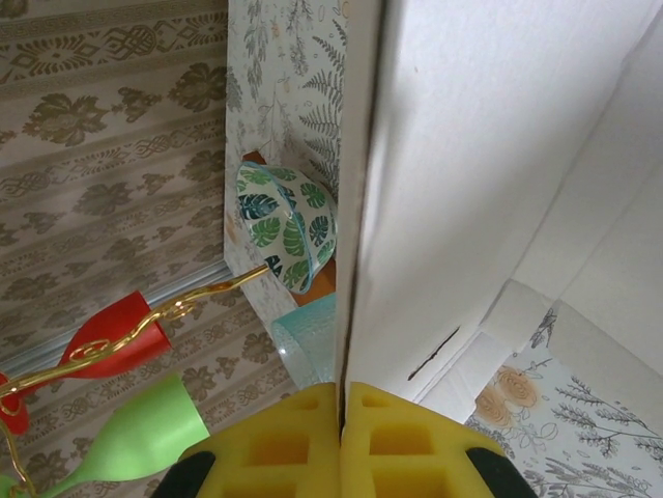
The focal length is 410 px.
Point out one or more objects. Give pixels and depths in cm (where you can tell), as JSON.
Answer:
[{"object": "thin cardboard wall", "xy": [497, 156]}, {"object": "leaf-patterned bowl", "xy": [291, 222]}, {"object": "teal cup", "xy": [309, 348], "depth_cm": 27.2}]

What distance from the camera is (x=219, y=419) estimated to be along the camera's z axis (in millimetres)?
770

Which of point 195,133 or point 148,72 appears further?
point 195,133

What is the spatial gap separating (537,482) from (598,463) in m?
0.070

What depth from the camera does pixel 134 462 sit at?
0.375 metres

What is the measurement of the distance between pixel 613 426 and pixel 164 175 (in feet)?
1.744

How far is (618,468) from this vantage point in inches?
8.61

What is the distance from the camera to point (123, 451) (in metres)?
0.373

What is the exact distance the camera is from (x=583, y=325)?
19.6 cm

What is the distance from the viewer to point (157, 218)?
2.003 ft

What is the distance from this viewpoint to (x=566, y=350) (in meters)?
0.211

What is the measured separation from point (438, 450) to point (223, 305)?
849mm

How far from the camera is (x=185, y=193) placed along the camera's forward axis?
599 mm

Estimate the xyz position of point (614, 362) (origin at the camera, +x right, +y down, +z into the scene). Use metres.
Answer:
(0.134, 0.055, 0.192)

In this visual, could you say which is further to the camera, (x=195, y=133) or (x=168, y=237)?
(x=168, y=237)

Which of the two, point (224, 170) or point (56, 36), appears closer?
point (56, 36)

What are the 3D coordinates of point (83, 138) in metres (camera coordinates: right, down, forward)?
(-0.260, -0.114, 0.414)

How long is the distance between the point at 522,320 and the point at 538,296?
0.059ft
